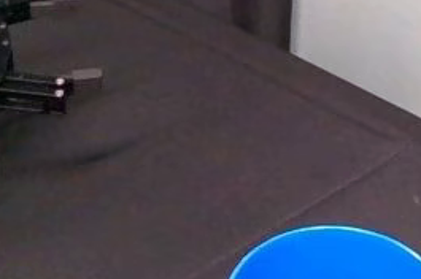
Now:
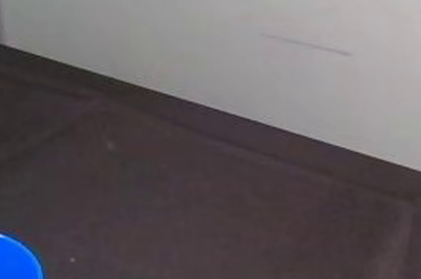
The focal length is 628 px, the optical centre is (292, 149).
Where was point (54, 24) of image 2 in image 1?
[347, 27]
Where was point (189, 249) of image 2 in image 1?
out of view
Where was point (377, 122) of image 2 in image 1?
out of view
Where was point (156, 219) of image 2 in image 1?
out of view
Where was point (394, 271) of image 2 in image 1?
out of view
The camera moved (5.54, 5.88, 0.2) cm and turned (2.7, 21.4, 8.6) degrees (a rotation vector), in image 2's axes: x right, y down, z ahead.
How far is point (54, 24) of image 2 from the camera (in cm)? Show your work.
Match in image 1: (347, 27)
Lens distortion: small
Corrected for the turn = (347, 27) rotated by (-2.7, -21.4, -8.6) degrees = (91, 64)
Parallax in y = 64 − 24 = 40 px
Pixels from centre = 64 − 149 = -85 px
Depth = (focal length × move down − pixels from centre × move ahead) / parallax = (628 × 5.88 − (-85) × 0.2) / 40 = (3692.64 − (-17)) / 40 = 3709.64 / 40 = 92.7 cm
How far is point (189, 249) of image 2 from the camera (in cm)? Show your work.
Match in image 1: out of view, so can't triangulate
Depth by eye ≈ 35.6 cm
